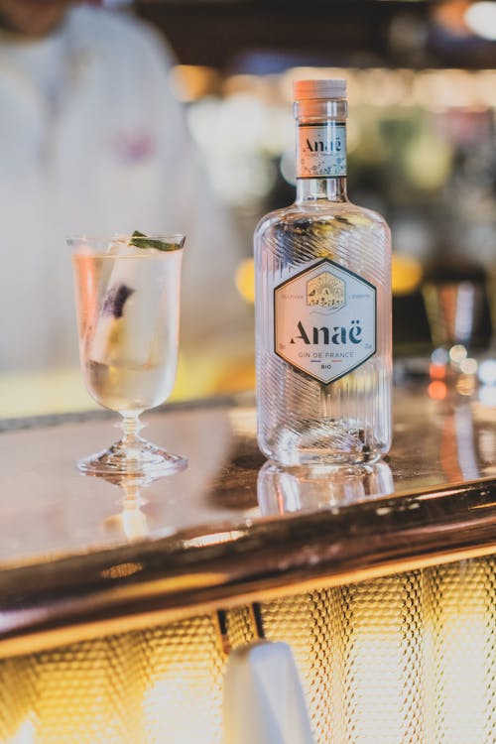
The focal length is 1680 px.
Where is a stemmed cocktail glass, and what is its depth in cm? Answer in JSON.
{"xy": [129, 340], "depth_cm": 113.2}
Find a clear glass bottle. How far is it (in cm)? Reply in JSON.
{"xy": [323, 306], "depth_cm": 110.1}
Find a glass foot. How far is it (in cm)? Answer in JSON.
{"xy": [133, 460], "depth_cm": 114.5}
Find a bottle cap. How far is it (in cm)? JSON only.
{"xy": [319, 89], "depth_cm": 108.1}
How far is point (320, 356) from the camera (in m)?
1.107
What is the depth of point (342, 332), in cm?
110.3
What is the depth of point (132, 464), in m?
1.139
